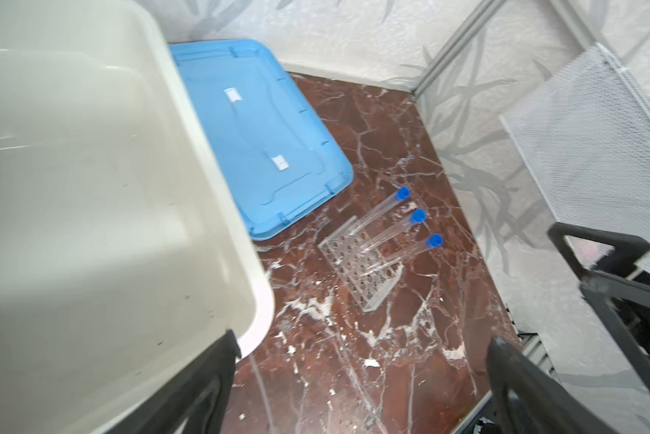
If the gripper were lined up over the blue-capped test tube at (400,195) but meant to reach the blue lid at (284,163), which way should it shift in the image, right or left? -> left
Dragging the mouse pointer from the blue-capped test tube to the blue lid in this image, which way would it move, right or left? -> left
